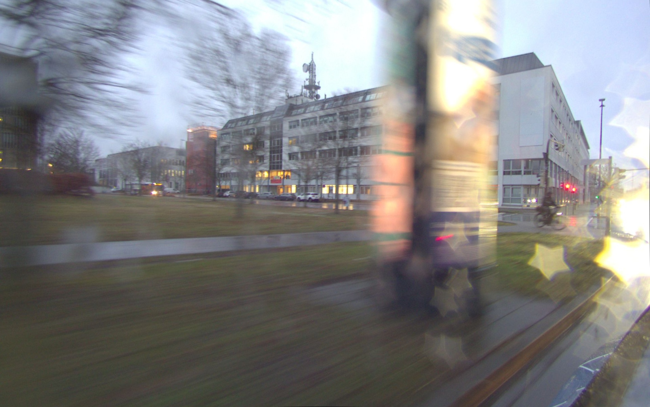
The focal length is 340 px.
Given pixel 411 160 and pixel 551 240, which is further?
pixel 551 240

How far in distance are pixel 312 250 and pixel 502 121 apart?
50578 millimetres

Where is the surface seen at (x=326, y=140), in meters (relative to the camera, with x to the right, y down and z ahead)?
(0.39, -4.02, 23.66)

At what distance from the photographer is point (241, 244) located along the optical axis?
27.1 ft

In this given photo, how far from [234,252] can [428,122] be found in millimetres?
4821

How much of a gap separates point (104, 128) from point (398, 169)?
12.6 m

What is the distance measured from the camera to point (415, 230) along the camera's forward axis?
397 centimetres

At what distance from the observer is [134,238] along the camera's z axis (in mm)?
8573

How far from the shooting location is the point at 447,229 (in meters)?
3.92

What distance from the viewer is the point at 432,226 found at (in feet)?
12.6

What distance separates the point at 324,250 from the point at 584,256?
598cm

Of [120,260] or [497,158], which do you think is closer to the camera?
[120,260]

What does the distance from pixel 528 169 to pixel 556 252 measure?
167 ft

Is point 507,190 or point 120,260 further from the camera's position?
point 507,190

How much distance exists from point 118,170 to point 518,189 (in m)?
69.7

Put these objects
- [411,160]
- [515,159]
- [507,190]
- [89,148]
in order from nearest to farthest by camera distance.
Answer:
[411,160]
[507,190]
[515,159]
[89,148]

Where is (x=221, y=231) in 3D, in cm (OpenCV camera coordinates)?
(-301, 93, 1026)

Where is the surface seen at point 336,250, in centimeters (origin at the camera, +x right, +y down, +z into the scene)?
(35, 106, 734)

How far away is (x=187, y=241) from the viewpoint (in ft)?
27.1

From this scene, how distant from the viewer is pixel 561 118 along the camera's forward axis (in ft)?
174

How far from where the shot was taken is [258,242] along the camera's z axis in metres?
8.37

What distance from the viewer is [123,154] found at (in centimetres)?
6702

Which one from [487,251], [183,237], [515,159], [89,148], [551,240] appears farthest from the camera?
[89,148]
